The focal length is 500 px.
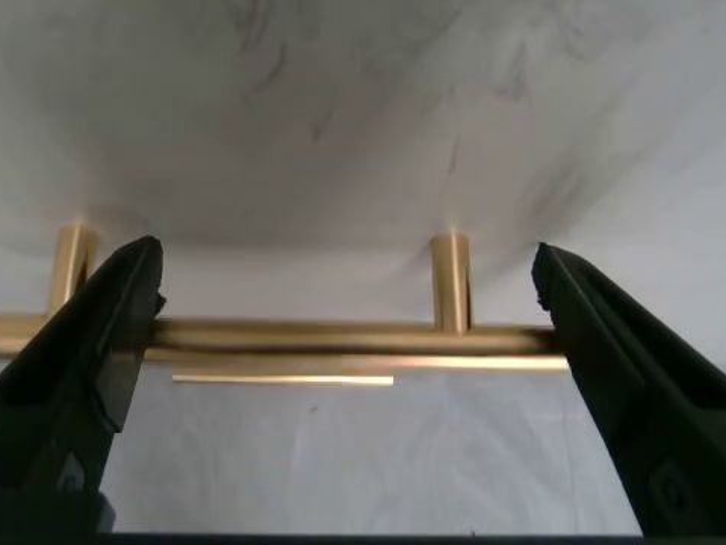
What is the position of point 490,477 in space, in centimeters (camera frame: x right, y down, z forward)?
(12.9, 20.9, 51.5)

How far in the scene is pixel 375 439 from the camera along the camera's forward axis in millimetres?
512

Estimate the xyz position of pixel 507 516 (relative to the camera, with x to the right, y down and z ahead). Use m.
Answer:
(0.143, 0.245, 0.506)

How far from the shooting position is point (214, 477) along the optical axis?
483 millimetres

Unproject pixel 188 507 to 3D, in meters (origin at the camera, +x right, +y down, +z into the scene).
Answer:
(-0.173, 0.234, 0.472)

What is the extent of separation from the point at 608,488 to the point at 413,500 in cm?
20.2

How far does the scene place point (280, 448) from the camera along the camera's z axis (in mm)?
497

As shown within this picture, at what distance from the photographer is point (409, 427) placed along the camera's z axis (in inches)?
20.42

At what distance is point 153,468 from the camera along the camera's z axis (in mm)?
478

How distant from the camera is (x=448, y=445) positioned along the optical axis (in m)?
0.518

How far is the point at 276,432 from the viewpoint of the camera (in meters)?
0.501

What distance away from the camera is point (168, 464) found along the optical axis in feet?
1.579

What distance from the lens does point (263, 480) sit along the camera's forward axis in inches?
19.19

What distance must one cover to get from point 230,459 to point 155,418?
0.090 metres
